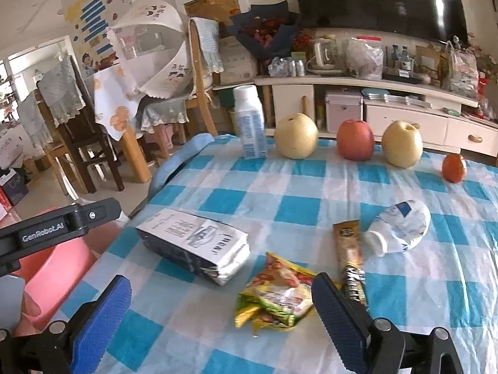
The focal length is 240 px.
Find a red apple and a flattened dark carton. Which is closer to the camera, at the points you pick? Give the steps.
Red apple: pixel (356, 140), depth ≈ 33.3 cm
Flattened dark carton: pixel (195, 250), depth ≈ 23.2 cm
Compare the depths: 23.2 < 33.3
Answer: flattened dark carton
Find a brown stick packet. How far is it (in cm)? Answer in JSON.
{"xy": [349, 253], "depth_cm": 21.3}
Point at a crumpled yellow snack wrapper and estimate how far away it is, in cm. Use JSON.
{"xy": [275, 296], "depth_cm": 17.8}
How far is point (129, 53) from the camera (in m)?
1.03
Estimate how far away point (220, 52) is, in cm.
131.7
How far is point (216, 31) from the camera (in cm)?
120.4
